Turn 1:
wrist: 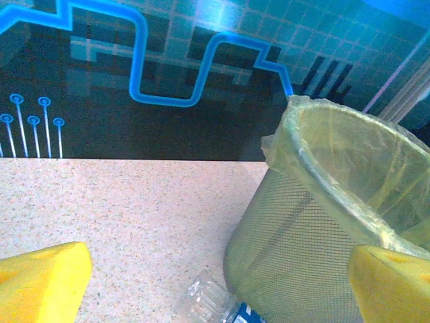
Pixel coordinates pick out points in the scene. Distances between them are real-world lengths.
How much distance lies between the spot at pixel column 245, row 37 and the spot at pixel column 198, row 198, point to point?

Approx. 31.7 cm.

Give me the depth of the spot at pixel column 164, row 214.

Approx. 48.9 cm.

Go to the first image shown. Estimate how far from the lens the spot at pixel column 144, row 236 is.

Approx. 44.5 cm.

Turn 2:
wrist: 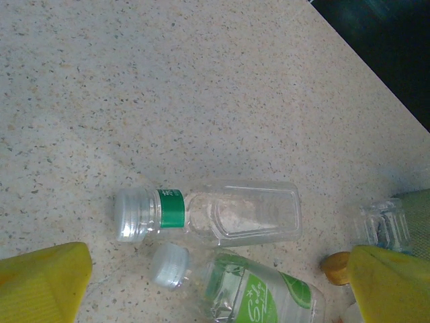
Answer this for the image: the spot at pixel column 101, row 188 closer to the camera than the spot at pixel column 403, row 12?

Yes.

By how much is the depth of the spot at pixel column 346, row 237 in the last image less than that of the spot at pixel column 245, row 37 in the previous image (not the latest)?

9.2 cm.

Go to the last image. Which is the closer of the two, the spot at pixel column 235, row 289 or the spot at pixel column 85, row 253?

The spot at pixel column 85, row 253.

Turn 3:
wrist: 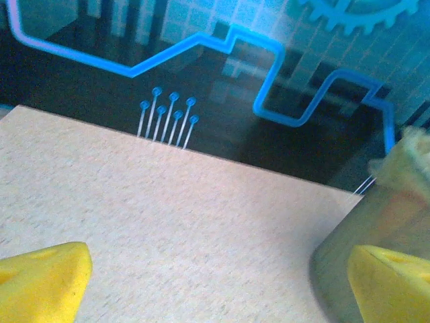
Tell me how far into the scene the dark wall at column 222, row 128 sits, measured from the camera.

Approx. 60.1 cm.

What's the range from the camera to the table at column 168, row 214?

Approx. 48.1 cm.

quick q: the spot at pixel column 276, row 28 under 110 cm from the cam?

Yes.

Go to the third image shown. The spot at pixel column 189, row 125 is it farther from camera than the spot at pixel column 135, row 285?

Yes.

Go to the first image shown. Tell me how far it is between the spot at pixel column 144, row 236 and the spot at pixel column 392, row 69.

Approx. 65.8 cm.

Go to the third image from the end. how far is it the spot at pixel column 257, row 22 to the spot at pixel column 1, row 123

Approx. 45.4 cm.

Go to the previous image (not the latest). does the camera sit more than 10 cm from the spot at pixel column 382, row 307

No.

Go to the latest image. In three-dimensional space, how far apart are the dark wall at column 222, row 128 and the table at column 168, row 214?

Approx. 23.4 cm.

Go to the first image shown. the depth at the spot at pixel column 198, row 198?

Approx. 54.2 cm.

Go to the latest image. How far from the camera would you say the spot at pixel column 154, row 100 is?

Approx. 55.6 cm.

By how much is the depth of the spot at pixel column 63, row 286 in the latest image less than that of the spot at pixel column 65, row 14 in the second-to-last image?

15.9 cm.

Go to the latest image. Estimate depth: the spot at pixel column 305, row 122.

Approx. 59.3 cm.

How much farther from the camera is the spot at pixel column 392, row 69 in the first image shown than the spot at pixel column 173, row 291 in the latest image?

22.1 cm.

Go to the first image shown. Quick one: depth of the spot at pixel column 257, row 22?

Approx. 43.6 cm.

